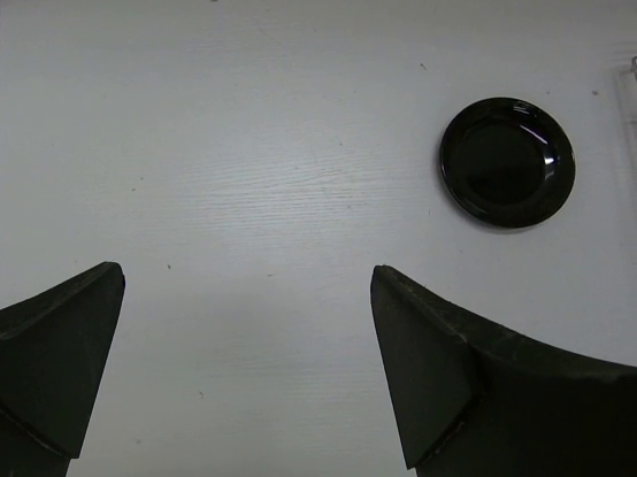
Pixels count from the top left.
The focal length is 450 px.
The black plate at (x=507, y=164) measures 14.8 cm across.
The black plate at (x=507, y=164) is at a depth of 50.5 cm.
